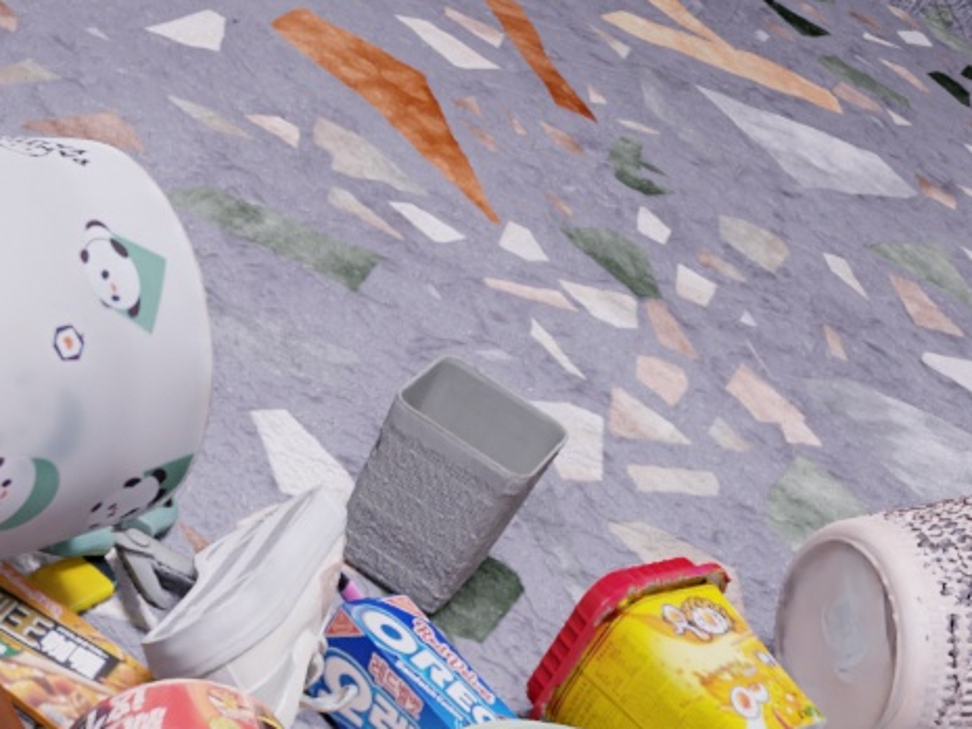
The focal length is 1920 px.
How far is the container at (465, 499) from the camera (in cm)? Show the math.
Edge pixels: (502, 386), (378, 585)
Actual span ~ 13.7 cm
Span in pixels = sqrt((502 - 378)**2 + (585 - 386)**2) = 234 px
Distance from the camera = focal length * actual span / span in pixels = 1920 * 13.7 / 234 = 112.4 cm
